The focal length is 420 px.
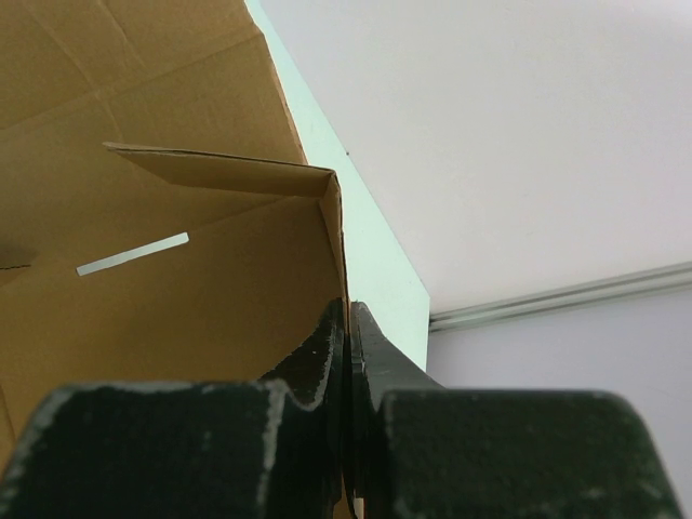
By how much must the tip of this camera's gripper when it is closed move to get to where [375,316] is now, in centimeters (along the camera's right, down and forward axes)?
(3.6, 5.9, 44.9)

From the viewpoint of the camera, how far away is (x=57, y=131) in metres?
0.165

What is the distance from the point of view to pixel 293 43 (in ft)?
1.824

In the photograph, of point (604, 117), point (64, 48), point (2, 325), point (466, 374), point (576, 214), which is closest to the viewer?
point (64, 48)

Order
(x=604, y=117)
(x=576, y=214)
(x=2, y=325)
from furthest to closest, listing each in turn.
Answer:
(x=576, y=214) → (x=604, y=117) → (x=2, y=325)

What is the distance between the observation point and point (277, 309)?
17.5 centimetres

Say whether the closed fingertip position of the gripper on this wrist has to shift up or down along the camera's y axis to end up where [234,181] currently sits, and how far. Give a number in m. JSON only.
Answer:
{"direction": "up", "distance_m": 0.049}

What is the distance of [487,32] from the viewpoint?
1.651 feet

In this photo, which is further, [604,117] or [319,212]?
[604,117]

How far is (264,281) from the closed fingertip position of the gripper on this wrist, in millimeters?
43

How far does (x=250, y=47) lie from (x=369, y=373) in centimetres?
13.2

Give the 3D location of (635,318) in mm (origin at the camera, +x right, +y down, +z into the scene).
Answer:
(456, 90, 671)

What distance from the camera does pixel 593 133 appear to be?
559 millimetres

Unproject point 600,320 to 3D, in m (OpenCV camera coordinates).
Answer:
(0.416, 0.097, 0.698)

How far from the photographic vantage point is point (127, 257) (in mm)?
175

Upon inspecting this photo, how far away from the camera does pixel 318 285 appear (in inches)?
6.82

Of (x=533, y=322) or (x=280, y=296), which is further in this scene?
(x=533, y=322)

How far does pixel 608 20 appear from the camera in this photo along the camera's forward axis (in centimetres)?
47.2

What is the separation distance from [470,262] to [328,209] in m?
0.627

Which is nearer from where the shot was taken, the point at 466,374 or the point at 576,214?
the point at 576,214

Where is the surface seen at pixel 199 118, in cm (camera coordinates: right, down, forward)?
(-5.9, -5.6, 16.3)

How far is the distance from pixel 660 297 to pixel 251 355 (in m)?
0.734

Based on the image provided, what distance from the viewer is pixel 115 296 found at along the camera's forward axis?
176 millimetres

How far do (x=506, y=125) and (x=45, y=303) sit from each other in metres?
0.563

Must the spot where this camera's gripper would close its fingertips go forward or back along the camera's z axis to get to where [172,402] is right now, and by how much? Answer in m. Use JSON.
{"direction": "back", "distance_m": 0.116}

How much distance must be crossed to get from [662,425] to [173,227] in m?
0.651

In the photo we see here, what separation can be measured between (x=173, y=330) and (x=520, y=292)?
715 mm
